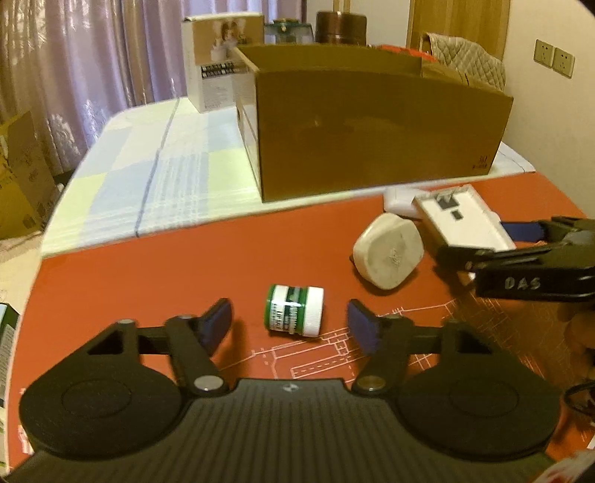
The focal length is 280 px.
<question>Which is the more faraway one, the red mat at pixel [148, 275] or the checked cloth at pixel [167, 174]? Use a full sentence.</question>
<answer>In terms of distance to the camera, between the red mat at pixel [148, 275] and the checked cloth at pixel [167, 174] the larger belongs to the checked cloth.</answer>
<question>Is the point at [81, 64] more remote from the camera than the point at [349, 254]? Answer yes or no.</question>
<answer>yes</answer>
<question>Depth to the point at [246, 357], please. Use a full sentence.</question>
<answer>Along the camera's viewing axis, the point at [246, 357] is 15.9 cm out.</answer>
<question>What's the depth to the point at [189, 13]? Use a full sentence.</question>
<answer>The camera is separated from the point at [189, 13] by 93.0 cm.</answer>
<question>When you look at this photo, can you tell me which of the two, the point at [202, 113] or the point at [154, 197], is positioned farther away from the camera that took it? Use a full sentence.</question>
<answer>Of the point at [202, 113] and the point at [154, 197], the more remote from the camera is the point at [202, 113].</answer>
<question>Estimate the distance from the camera to the point at [315, 289]. Use a full sentence.</question>
<answer>The camera is separated from the point at [315, 289] by 16.2 cm.</answer>
<question>Next, the distance between the red mat at pixel [148, 275] and the point at [349, 254]. Use a full sentence.</question>
<answer>distance from the red mat at pixel [148, 275] to the point at [349, 254] is roughly 16.4 cm</answer>
<question>The point at [202, 113] from the checked cloth at pixel [167, 174], distance? Use a full sentence.</question>
<answer>The distance from the point at [202, 113] to the checked cloth at pixel [167, 174] is 21.3 cm.</answer>
